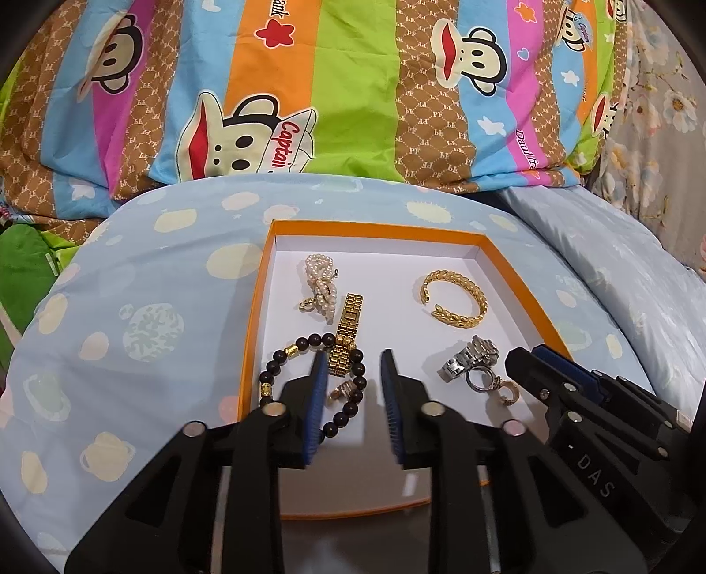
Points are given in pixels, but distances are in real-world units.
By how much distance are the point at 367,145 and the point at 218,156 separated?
0.741 ft

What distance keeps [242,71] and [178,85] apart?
113 mm

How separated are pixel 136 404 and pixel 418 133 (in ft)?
1.634

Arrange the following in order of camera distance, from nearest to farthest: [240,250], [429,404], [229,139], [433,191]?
[429,404]
[240,250]
[229,139]
[433,191]

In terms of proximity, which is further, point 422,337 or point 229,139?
point 229,139

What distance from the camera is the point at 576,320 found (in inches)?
8.58

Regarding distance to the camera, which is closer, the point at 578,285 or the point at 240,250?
the point at 240,250

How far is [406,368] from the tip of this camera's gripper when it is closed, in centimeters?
4.8

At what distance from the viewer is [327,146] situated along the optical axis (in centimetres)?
37.8

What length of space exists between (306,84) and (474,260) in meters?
0.353

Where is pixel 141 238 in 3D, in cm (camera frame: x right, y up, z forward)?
(-21.9, 5.1, 21.6)

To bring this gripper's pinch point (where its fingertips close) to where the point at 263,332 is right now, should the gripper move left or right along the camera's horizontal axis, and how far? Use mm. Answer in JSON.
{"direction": "left", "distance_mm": 55}

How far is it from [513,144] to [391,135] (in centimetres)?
29.2

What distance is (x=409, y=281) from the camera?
8.74 inches

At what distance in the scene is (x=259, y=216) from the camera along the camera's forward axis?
0.266 metres

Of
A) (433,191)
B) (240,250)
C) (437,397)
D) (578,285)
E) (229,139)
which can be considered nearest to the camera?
(437,397)

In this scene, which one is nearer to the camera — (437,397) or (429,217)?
(437,397)

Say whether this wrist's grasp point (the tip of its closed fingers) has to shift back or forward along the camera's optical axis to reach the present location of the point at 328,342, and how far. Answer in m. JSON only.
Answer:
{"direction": "forward", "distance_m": 0.026}

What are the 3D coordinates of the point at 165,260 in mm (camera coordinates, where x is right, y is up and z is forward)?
(-166, 23, 197)

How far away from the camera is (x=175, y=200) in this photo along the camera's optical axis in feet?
0.911

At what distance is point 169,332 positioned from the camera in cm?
15.1

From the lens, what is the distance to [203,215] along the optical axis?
0.257m

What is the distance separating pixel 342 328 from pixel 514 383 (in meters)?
0.126

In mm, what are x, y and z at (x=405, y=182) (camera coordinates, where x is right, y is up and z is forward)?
(80, 159, 384)

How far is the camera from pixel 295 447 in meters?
0.061

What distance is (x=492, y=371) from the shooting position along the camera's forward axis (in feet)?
0.526

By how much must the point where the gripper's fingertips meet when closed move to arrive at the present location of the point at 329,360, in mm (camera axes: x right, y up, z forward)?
(-13, -8, 21)
